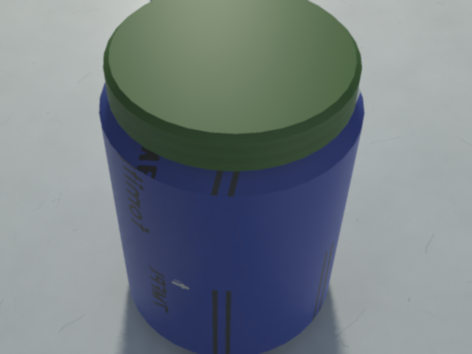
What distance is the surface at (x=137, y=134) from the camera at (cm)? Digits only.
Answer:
19.8
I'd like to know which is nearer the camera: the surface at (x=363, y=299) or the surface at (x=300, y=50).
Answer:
surface at (x=300, y=50)
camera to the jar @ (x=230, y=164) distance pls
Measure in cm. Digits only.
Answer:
19.1
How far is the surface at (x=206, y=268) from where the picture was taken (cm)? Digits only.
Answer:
22.3
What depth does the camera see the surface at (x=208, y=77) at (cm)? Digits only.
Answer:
20.1
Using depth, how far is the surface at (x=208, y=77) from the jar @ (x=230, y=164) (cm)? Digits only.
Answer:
2.9
